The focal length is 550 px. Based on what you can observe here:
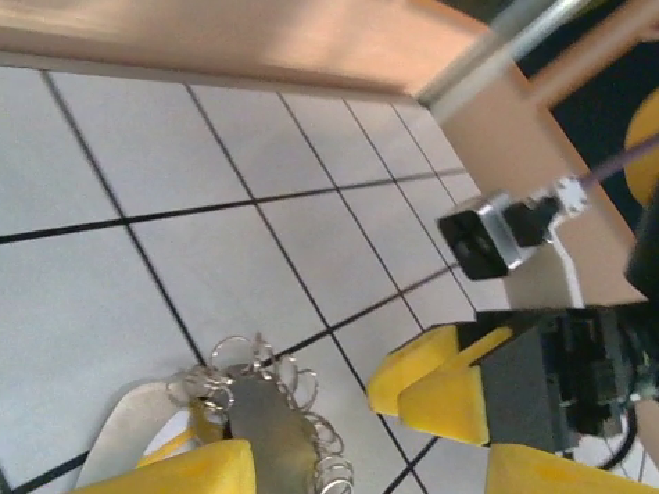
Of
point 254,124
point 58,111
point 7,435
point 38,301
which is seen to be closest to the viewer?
point 7,435

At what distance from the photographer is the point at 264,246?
1.174ft

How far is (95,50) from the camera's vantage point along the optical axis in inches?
13.99

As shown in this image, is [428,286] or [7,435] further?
[428,286]

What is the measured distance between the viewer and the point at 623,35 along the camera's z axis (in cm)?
64.2

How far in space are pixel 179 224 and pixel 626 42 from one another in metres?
0.592

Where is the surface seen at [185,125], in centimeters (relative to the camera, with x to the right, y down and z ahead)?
(-9.4, -7.9, 36.7)

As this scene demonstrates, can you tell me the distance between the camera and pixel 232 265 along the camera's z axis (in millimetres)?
330

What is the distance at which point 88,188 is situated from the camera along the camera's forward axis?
0.950 feet

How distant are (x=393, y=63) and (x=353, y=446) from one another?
1.490 ft

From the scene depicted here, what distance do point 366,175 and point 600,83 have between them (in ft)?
1.206

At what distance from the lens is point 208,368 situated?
277 mm

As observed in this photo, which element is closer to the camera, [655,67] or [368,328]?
[368,328]

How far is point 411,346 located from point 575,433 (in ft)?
0.298

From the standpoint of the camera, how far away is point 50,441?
0.703 feet

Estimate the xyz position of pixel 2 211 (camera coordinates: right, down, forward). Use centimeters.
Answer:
(-14.6, -1.6, 25.2)

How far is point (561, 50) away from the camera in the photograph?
682 mm

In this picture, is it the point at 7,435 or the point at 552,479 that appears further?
the point at 7,435

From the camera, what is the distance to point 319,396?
1.051 feet

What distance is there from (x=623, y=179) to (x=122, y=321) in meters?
0.627

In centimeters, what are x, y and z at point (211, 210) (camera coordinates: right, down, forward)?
(-7.2, -2.2, 34.2)

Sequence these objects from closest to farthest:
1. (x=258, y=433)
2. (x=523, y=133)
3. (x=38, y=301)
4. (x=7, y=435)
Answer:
(x=7, y=435) < (x=38, y=301) < (x=258, y=433) < (x=523, y=133)

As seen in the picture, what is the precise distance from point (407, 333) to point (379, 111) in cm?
28.1
